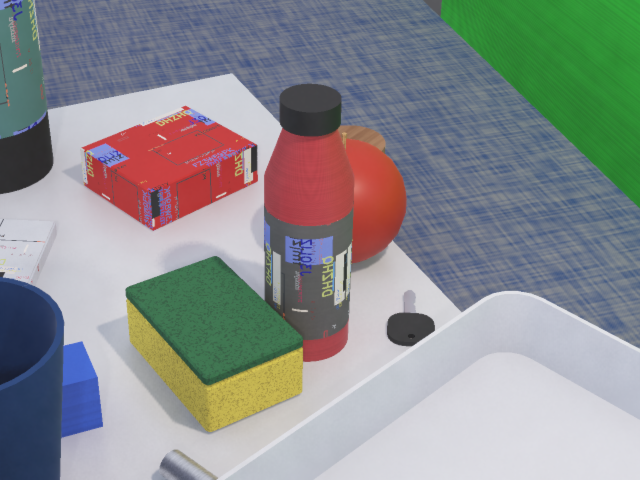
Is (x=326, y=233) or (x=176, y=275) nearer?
(x=326, y=233)

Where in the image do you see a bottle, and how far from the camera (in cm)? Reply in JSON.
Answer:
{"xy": [310, 220], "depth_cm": 58.7}

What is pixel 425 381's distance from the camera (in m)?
0.604

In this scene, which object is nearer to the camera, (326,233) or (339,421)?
(339,421)

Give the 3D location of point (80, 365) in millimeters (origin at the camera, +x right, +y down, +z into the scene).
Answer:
(-117, 61, 582)

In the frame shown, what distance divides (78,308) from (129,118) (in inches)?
8.83

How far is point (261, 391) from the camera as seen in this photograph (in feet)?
1.955

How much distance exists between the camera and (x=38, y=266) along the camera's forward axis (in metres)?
0.695

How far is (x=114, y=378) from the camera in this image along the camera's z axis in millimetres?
624

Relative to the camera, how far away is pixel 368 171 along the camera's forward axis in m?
0.676

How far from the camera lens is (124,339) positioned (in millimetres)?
651

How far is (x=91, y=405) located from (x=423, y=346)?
0.165 m

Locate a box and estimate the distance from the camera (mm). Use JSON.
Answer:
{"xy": [169, 166], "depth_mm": 747}

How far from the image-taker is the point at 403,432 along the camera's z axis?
59.0cm

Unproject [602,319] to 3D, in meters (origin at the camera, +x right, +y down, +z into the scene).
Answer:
(0.160, 0.045, 0.678)

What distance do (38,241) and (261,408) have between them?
0.639 feet

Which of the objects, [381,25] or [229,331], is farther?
[381,25]

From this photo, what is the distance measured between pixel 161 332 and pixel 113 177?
0.178 meters

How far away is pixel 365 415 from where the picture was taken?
1.880 ft
